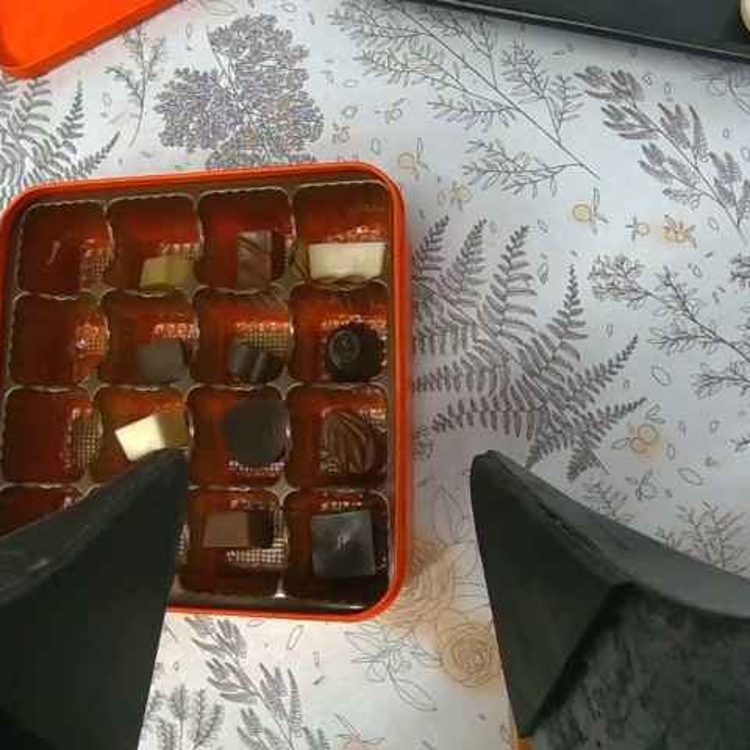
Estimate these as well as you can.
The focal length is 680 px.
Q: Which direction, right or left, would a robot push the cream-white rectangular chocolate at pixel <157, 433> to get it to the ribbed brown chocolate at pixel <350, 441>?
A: right
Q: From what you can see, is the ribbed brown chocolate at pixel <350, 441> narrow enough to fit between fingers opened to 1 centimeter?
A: no
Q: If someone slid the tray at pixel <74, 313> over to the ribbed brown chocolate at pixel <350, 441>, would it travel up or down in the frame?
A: down
